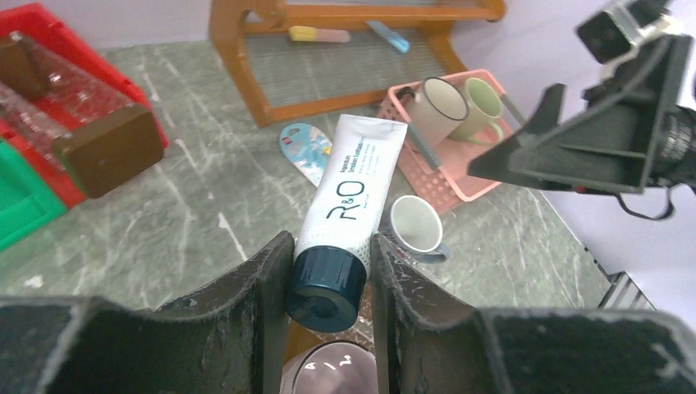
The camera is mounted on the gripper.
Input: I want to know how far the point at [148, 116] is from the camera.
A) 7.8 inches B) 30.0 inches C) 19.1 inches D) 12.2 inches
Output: D
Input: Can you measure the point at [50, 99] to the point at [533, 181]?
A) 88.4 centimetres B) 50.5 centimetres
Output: B
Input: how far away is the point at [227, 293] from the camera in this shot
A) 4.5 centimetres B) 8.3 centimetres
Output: B
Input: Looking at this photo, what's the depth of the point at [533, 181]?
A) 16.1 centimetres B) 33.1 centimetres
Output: B
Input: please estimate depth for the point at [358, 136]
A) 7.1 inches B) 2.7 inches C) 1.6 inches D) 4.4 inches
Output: A
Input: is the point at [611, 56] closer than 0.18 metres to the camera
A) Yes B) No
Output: B
